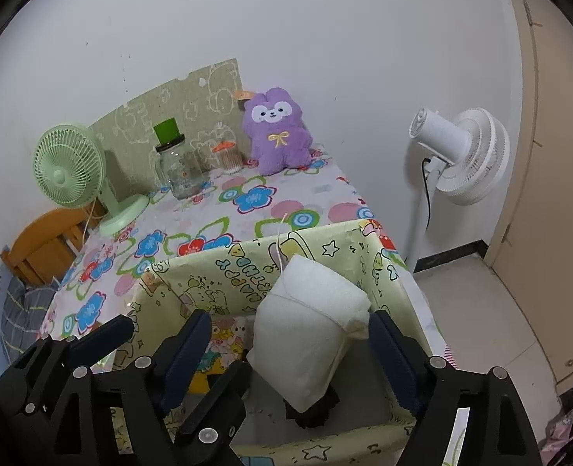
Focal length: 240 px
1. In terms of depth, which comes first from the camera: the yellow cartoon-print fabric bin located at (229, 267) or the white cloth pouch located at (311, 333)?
The white cloth pouch
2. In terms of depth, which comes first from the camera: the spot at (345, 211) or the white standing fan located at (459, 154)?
The spot at (345, 211)
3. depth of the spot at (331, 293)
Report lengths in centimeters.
Approximately 15.3 centimeters
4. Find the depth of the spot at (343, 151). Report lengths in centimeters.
Approximately 65.7 centimeters
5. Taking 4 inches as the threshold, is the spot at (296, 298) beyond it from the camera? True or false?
True
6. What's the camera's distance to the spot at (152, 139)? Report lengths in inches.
Approximately 22.0 inches
